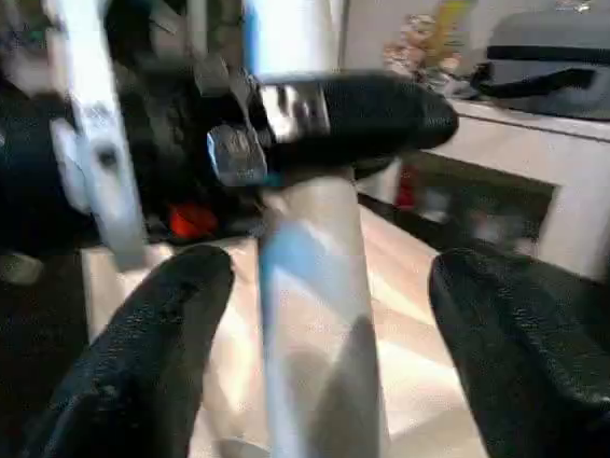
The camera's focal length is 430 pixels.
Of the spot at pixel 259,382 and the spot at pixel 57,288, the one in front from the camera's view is the spot at pixel 259,382.
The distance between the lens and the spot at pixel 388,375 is 30 centimeters.
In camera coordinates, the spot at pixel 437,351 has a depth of 33 centimeters.
